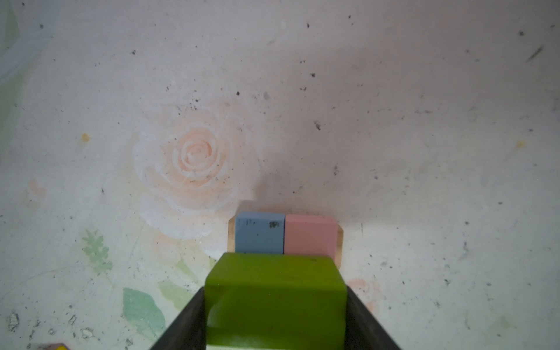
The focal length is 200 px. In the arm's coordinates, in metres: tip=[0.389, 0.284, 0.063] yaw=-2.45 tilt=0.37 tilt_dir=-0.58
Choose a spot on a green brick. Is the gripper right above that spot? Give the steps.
Green brick: at (276, 290)
Where the gripper would land: (272, 297)
Offset right in the image ~ 0.003 m
Offset up in the image ~ 0.009 m
Image right, in the arm's axes = (cos(yaw), sin(yaw)) = (cos(-2.45), sin(-2.45)) = (-0.770, -0.638)
Image up, in the arm's axes = (-sin(yaw), cos(yaw)) = (0.638, -0.770)
Move = offset right * image right + offset up * image up = 0.003 * (-0.770, -0.638) + 0.009 * (0.638, -0.770) = (0.003, -0.009) m
Goal = tip + move = (0.389, 0.284) + (0.003, -0.009) = (0.392, 0.275) m
Length of the move = sqrt(0.003**2 + (-0.009)**2) = 0.009 m
Lined up (within 0.02 m)? 0.009 < 0.02, so yes
